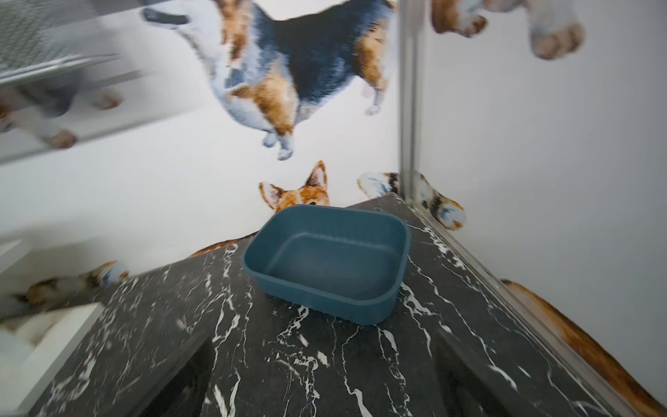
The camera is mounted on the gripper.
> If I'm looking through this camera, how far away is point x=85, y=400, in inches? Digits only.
12.1
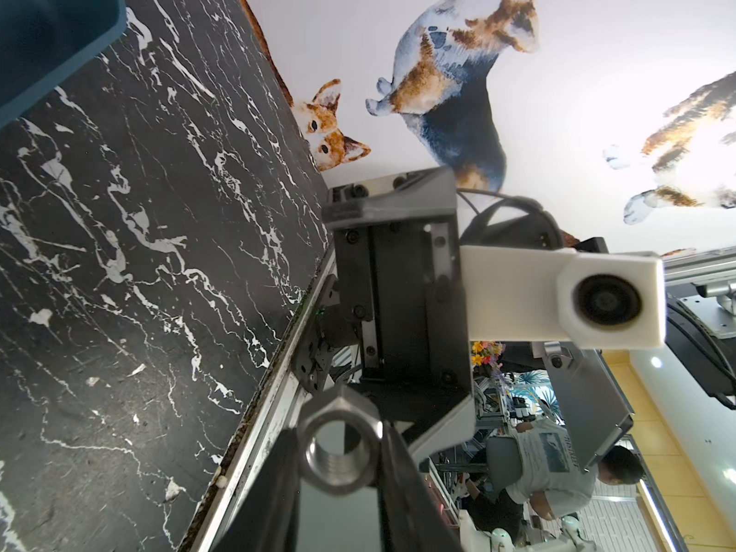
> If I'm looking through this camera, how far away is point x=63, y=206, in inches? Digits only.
7.9
